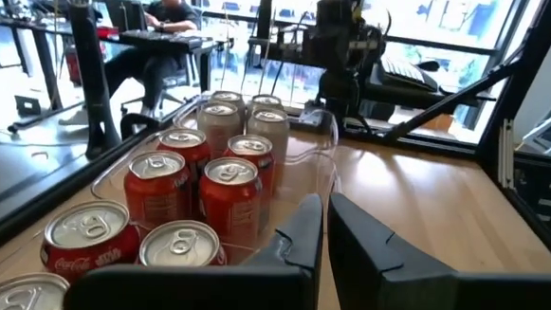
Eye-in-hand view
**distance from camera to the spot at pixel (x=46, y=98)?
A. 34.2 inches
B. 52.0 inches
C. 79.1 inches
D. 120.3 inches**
D

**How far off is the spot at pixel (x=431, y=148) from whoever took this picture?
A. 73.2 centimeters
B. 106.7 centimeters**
A

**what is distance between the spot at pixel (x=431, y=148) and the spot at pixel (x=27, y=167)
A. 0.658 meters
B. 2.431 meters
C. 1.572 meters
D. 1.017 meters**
B

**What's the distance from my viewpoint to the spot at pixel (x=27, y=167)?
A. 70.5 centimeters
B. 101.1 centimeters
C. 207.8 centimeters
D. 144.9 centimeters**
C

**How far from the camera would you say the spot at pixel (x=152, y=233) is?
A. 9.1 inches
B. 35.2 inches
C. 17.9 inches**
A

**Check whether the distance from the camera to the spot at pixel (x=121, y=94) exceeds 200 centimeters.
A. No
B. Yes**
B

